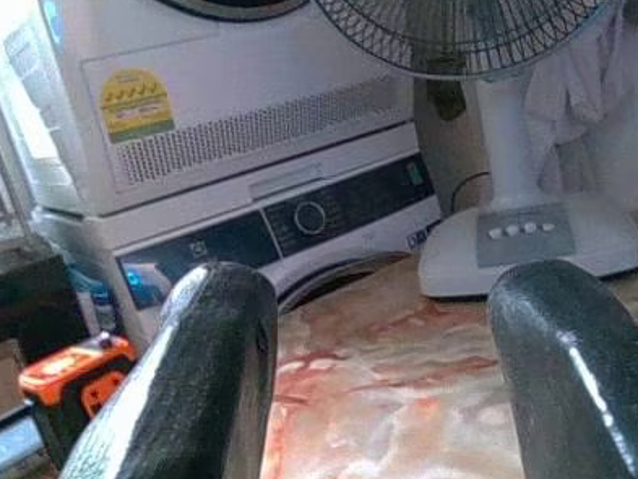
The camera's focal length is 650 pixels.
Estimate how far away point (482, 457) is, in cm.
42.6
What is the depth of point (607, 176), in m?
0.947
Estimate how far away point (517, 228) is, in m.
0.698
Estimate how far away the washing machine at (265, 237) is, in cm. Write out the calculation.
Real size ≈ 60.3 cm
Endpoints: (75, 283), (435, 198)
Apparent size = √((435 - 75)² + (283 - 198)²) = 370 px
Depth = focal length × real size / apparent size = 650 × 60.3 / 370 = 105.9 cm
